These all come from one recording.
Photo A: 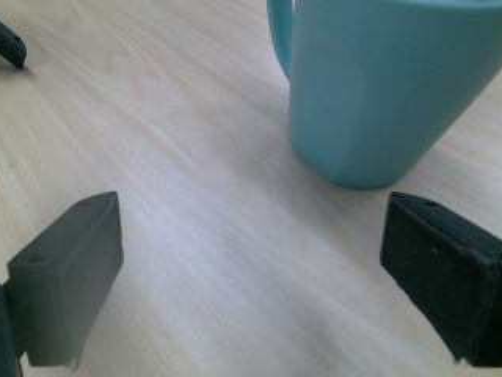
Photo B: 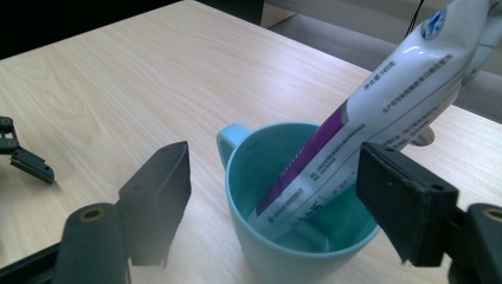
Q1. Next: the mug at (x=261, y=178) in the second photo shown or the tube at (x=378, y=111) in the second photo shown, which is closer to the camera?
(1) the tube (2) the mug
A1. 1

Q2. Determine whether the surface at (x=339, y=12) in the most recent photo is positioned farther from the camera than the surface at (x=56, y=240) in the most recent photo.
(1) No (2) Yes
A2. 2

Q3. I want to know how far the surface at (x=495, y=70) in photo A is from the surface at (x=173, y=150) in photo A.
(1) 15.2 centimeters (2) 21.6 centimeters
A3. 1

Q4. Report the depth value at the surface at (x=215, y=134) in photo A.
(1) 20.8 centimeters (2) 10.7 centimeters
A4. 1

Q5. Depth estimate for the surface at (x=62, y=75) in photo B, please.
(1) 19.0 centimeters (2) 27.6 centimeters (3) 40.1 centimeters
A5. 3

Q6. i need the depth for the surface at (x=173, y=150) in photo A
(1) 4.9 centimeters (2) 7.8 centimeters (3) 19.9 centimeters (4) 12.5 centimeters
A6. 3

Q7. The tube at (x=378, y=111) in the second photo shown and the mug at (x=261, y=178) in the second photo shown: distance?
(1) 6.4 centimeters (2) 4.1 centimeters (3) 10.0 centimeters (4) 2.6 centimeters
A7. 3

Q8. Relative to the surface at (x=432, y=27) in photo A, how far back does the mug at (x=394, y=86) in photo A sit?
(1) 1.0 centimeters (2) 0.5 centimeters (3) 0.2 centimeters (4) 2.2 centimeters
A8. 4

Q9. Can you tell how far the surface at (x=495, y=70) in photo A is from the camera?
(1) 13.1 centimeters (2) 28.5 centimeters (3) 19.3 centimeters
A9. 1

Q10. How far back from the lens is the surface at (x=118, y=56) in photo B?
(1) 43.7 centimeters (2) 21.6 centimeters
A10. 1

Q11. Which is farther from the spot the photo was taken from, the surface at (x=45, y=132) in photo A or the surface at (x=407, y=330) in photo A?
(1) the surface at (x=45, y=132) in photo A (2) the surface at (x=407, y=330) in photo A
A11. 1

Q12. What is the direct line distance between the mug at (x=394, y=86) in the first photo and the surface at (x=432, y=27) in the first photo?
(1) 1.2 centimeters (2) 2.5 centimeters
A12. 2

